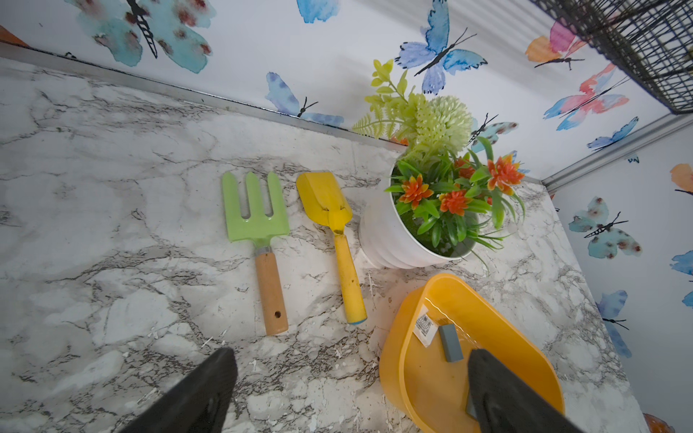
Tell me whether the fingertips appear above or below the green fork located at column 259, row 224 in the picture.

below

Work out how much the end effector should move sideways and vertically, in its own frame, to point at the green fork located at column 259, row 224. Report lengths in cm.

11.1 left / 5.0 down

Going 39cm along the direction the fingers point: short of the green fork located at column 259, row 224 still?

no

